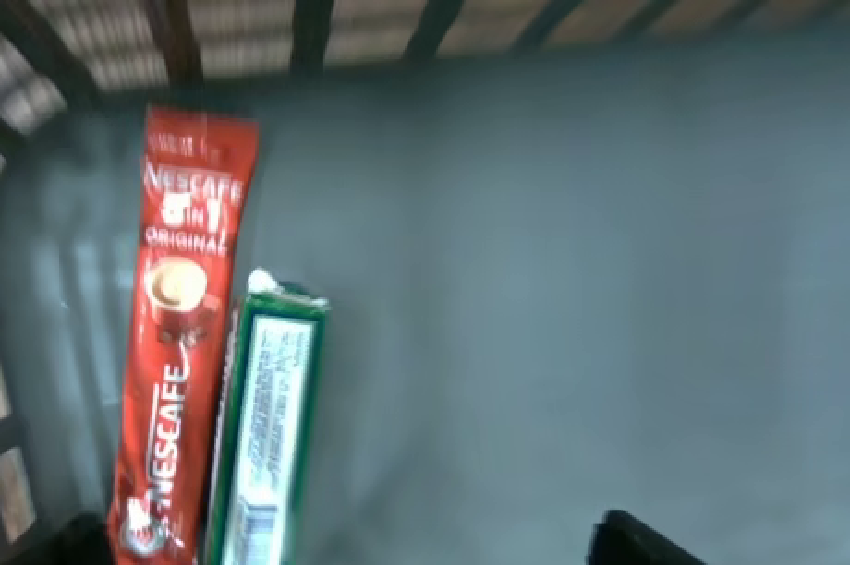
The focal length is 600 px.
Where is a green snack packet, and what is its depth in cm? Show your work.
Location: (278, 316)
Endpoints: (217, 434), (307, 447)
Apparent span = sqrt((307 - 217)**2 + (447 - 434)**2) = 91 px
Real span ~ 2.8 cm
Distance = focal length * real span / apparent span = 600 * 2.8 / 91 = 18.5 cm
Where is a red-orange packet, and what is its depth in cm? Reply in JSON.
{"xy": [200, 146], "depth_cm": 19.6}
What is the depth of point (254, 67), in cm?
19.3
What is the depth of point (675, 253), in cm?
23.4
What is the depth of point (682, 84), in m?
0.225
